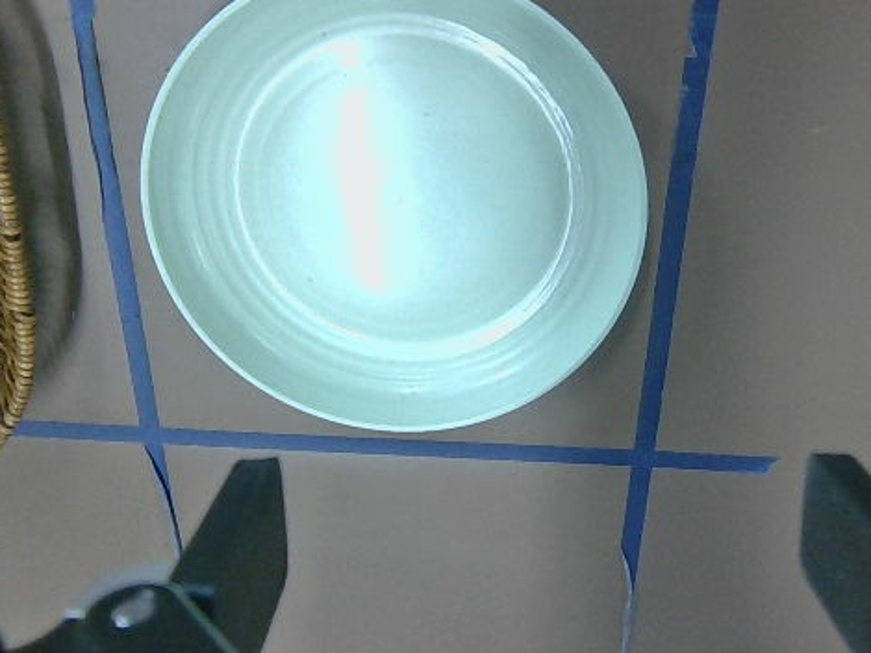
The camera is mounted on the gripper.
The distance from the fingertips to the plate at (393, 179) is 211 mm.
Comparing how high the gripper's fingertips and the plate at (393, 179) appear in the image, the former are lower.
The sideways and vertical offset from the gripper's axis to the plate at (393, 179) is 51 mm left and 32 mm up.
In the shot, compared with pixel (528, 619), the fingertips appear higher.
